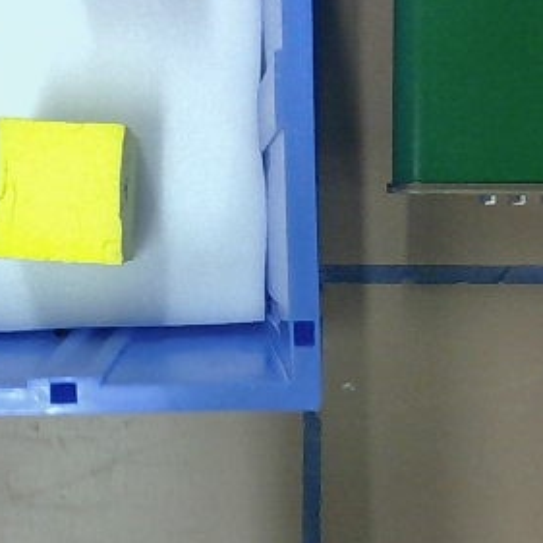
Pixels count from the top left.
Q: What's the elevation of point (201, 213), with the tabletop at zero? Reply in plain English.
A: It's 0.036 m up.
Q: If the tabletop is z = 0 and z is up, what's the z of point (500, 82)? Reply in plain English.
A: It's 0.072 m up.
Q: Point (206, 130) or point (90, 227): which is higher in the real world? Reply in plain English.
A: Point (90, 227) is higher.
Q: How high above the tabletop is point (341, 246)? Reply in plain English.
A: Its height is 0.000 m.
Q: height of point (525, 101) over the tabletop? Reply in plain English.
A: Its height is 0.073 m.
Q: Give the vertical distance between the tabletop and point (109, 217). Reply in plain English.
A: It's 0.096 m up.
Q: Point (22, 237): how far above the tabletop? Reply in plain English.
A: It's 0.095 m up.
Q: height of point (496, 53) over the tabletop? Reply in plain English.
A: It's 0.072 m up.
